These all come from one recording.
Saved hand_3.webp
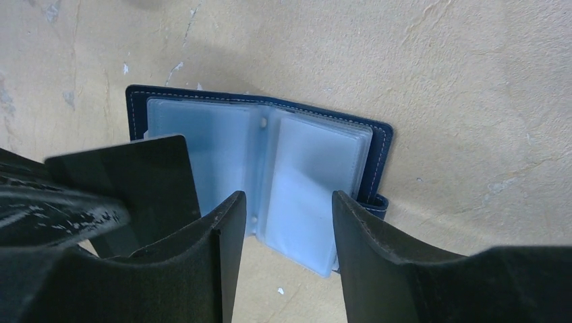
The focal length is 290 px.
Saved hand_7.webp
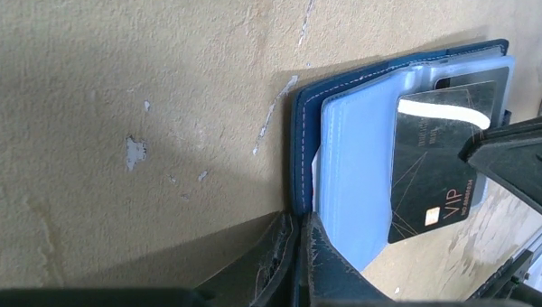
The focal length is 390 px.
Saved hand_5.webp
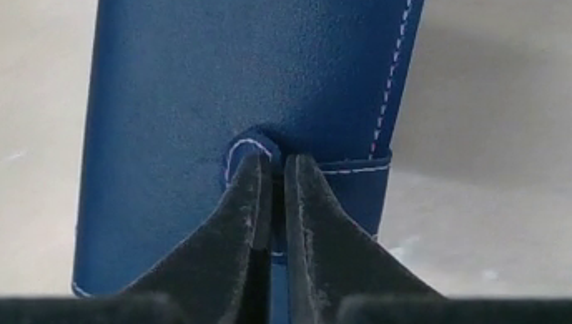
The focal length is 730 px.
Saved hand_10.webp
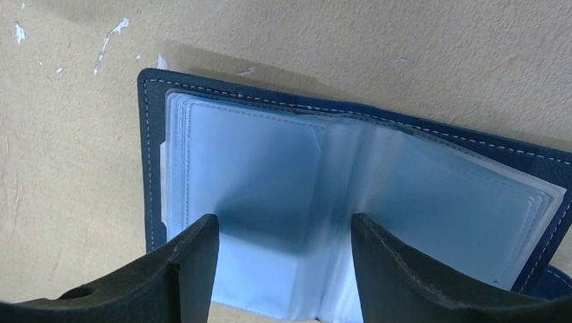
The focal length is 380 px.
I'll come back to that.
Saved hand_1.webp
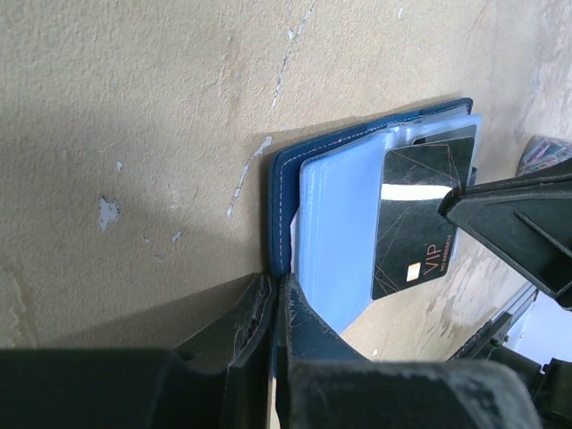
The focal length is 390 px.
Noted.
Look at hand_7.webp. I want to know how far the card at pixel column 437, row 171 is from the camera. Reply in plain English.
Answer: I'd say 19.1 centimeters.
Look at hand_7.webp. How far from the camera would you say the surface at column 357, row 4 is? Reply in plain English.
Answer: Approximately 14.0 centimeters.
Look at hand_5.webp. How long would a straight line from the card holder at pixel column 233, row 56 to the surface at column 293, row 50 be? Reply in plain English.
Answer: Approximately 1.3 centimeters.
